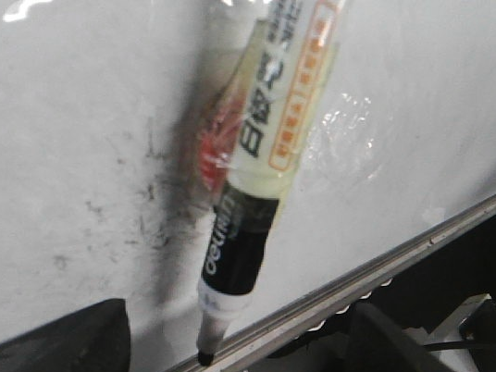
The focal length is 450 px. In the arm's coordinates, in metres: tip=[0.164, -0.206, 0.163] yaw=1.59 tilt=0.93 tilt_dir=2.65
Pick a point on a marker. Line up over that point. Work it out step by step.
Marker: pixel (299, 46)
Where the gripper would land: (211, 338)
Gap right in the image: about -0.019 m (as if seen from straight overhead; perspective puts the point's pixel right of the landing spot)
Gap up in the image: about 0.049 m
Image right, in the arm's axes = (cos(yaw), sin(yaw)) = (cos(1.59), sin(1.59)) = (-0.019, 1.000)
Image up, in the arm's axes = (-sin(yaw), cos(yaw)) = (-1.000, -0.019)
Move = gap right * image right + gap up * image up = -0.019 * (-0.019, 1.000) + 0.049 * (-1.000, -0.019) = (-0.049, -0.020) m
Target = tip + move = (0.164, -0.206) + (-0.049, -0.020) = (0.115, -0.226) m
Distance to move = sqrt((-0.049)^2 + (-0.020)^2) = 0.053 m
Lined up before moving (within 0.02 m)? 0.053 >= 0.02, so no
